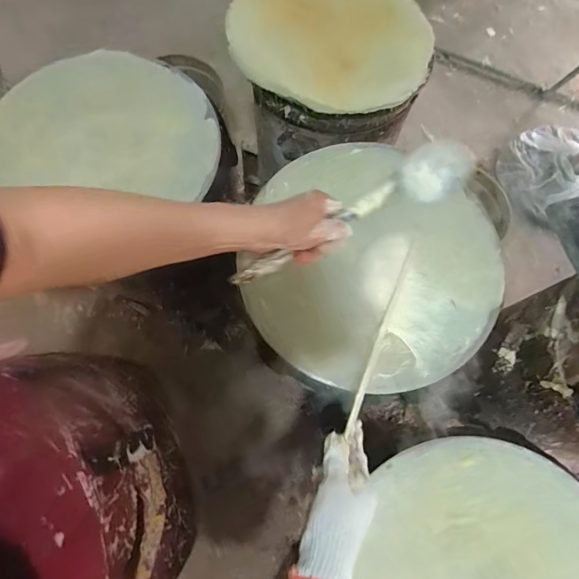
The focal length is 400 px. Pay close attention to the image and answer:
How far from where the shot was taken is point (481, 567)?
1.610 feet

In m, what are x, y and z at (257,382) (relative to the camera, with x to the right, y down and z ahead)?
(-0.112, 0.323, 1.382)

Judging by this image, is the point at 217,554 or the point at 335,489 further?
the point at 217,554

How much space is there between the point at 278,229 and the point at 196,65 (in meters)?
1.00

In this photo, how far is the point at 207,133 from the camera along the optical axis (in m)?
0.68

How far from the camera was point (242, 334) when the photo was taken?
136.4 cm

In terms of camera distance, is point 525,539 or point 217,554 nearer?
point 525,539

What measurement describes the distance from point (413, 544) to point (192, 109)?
0.74 meters

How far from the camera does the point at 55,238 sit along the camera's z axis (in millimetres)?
314

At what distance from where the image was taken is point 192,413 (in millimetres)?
1375

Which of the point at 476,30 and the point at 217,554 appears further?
the point at 476,30

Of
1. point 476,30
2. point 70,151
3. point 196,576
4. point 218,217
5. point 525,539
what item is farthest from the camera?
point 476,30

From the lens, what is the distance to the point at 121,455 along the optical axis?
17.01 inches

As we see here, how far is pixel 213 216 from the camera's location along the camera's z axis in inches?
14.93

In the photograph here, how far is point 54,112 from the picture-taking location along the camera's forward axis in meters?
0.69

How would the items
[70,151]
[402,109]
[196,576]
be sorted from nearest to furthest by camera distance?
[70,151] → [402,109] → [196,576]

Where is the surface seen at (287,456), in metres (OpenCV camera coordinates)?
(-0.006, 0.558, 1.324)

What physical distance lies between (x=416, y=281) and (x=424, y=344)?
91 millimetres

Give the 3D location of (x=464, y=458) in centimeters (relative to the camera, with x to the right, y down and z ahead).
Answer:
(23.5, 22.6, 53.2)

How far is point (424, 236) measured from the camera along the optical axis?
0.59 m

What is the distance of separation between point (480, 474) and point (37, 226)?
581mm

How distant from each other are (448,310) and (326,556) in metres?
0.35

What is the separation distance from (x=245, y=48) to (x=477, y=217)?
1.695 ft
